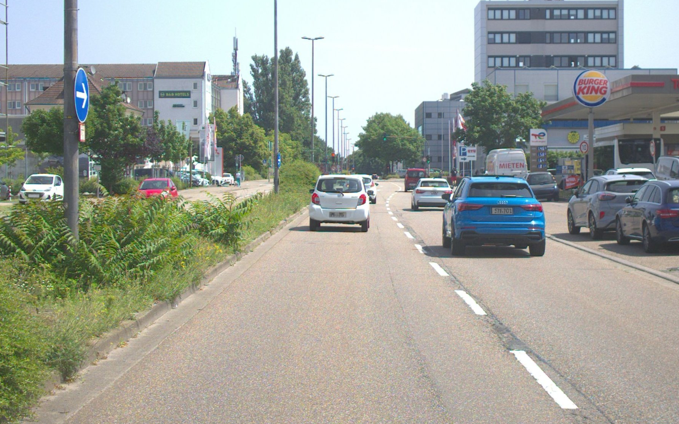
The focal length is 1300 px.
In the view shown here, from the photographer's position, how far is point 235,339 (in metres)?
12.6

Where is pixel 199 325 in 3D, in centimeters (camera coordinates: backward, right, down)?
(-1362, -146, 118)

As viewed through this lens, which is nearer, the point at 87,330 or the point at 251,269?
the point at 87,330

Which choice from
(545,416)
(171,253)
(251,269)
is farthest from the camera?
(251,269)

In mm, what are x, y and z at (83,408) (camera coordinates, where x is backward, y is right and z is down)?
(-8694, -1701, 1304)

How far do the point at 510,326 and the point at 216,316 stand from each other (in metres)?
3.24

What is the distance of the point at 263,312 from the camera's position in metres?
14.9

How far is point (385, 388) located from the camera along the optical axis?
32.1 ft

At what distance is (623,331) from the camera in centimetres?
1358

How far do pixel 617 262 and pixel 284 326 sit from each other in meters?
12.5

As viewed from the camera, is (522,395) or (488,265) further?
(488,265)

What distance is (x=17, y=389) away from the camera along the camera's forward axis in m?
7.64

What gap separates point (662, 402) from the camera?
366 inches

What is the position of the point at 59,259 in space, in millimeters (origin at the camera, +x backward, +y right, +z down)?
(-14133, -3034, 507)

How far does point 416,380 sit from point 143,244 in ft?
17.3

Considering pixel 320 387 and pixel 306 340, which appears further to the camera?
pixel 306 340

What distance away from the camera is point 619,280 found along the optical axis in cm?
2070

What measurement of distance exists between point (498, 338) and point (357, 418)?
458 cm

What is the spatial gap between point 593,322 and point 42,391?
25.7 feet

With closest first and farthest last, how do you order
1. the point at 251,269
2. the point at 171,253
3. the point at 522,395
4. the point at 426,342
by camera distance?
the point at 522,395
the point at 426,342
the point at 171,253
the point at 251,269

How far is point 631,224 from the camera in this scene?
29210 mm

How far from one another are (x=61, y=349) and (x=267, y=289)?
9.25 meters

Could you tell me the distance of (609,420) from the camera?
8625 mm
